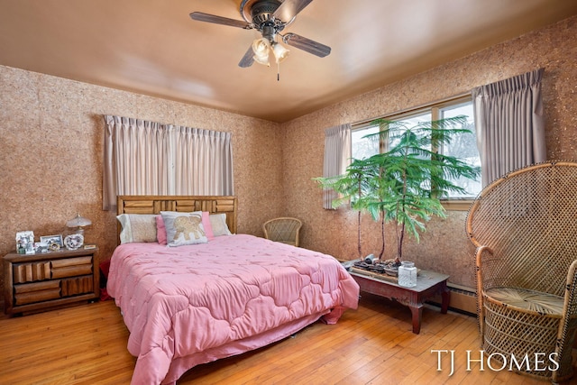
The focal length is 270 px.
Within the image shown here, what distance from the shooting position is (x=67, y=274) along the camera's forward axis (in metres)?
2.91

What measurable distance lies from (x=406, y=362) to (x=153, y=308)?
1769mm

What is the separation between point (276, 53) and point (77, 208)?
3.06 m

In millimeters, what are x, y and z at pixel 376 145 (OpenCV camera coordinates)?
(1169, -623, 3645)

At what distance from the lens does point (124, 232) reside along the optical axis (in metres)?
3.32

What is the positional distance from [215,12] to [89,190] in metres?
2.71

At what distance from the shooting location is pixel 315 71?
10.1 ft

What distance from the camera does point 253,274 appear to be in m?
2.10

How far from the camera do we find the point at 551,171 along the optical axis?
2160 millimetres

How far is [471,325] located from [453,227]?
36.3 inches

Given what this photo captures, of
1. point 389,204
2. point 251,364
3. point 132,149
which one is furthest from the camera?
point 132,149

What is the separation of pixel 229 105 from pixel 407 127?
2.58 metres

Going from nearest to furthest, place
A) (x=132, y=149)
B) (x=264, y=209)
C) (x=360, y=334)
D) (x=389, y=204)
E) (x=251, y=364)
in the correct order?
1. (x=251, y=364)
2. (x=360, y=334)
3. (x=389, y=204)
4. (x=132, y=149)
5. (x=264, y=209)

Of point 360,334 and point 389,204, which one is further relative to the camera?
point 389,204

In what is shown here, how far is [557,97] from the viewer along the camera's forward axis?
7.41ft

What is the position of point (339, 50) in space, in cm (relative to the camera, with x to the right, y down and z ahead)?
(49, -136, 262)

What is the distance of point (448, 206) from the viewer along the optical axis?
290 centimetres

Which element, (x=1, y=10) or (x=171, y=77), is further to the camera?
(x=171, y=77)

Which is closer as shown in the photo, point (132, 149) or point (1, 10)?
point (1, 10)

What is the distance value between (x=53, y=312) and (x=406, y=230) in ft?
12.8

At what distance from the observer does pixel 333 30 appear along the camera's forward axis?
7.58ft

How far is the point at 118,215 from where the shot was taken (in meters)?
3.50

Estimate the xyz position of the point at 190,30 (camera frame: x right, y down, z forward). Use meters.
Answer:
(-0.82, -1.35, 2.29)
